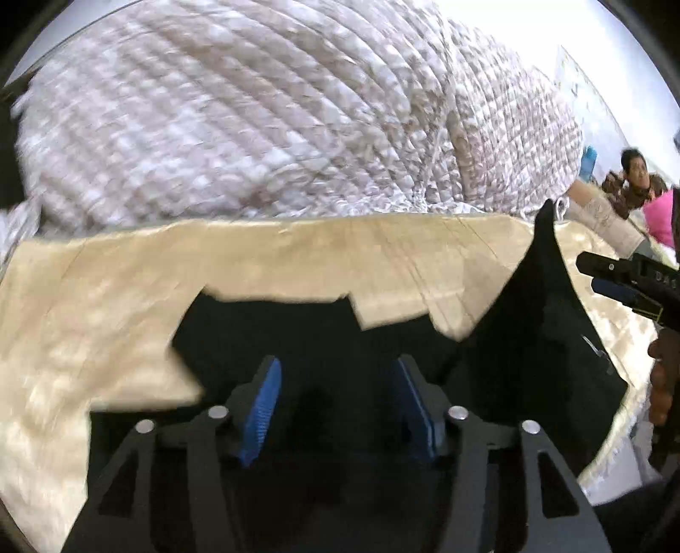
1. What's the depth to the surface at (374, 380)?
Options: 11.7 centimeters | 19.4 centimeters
19.4 centimeters
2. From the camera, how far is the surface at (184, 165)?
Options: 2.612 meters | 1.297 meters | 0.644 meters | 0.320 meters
0.320 meters
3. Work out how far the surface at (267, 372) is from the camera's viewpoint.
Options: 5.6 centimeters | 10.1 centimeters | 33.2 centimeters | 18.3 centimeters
10.1 centimeters
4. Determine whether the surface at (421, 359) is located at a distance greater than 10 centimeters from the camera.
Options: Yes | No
Yes
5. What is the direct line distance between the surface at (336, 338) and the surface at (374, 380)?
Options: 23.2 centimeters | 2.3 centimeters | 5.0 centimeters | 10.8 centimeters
5.0 centimeters
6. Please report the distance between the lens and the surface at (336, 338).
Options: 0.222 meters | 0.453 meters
0.222 meters
